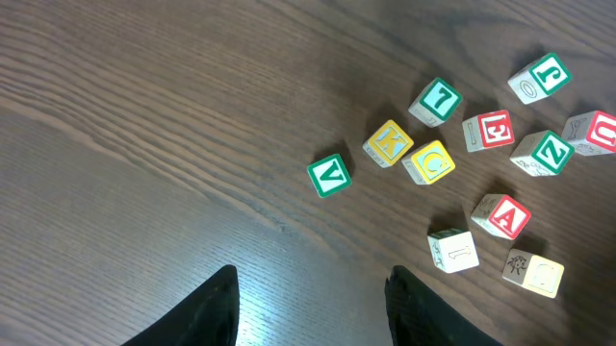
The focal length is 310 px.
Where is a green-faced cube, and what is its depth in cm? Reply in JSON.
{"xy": [542, 154], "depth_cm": 27.1}
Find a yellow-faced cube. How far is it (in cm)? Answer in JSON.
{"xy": [388, 144], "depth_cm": 27.1}
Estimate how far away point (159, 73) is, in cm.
30.5
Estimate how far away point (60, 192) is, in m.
0.30
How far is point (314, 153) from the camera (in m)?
0.30
